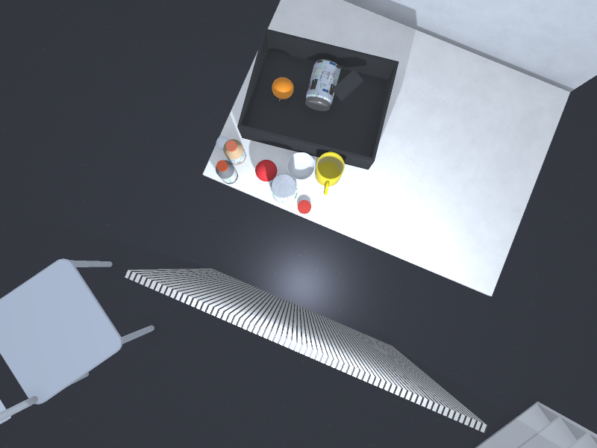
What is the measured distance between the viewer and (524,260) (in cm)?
238.4

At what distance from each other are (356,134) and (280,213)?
988 mm

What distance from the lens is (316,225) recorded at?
2398mm

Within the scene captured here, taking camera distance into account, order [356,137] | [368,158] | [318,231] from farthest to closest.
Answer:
[318,231]
[356,137]
[368,158]

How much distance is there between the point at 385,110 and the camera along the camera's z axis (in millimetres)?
1364

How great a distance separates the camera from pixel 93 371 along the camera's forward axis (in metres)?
2.33

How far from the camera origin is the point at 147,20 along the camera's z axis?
98.08 inches

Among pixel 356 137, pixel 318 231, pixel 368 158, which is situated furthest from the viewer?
pixel 318 231

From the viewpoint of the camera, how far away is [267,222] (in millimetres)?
2399

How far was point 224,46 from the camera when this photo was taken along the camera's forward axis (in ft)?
8.13

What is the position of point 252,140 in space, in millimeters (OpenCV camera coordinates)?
(-141, -256, 1478)

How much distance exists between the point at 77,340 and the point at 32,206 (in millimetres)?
878

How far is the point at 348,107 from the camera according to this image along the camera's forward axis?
4.872 feet

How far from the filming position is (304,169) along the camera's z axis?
146.7 cm

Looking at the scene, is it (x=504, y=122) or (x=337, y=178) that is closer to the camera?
(x=337, y=178)

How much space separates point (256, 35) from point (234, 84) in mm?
281

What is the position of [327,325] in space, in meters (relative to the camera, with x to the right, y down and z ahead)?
(0.121, 0.418, 1.969)

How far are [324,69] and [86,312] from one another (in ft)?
4.32

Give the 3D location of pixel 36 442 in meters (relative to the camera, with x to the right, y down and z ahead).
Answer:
(-1.255, 1.047, 2.303)

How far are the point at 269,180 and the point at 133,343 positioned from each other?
4.483ft

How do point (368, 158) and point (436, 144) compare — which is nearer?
point (368, 158)

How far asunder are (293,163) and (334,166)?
126 mm
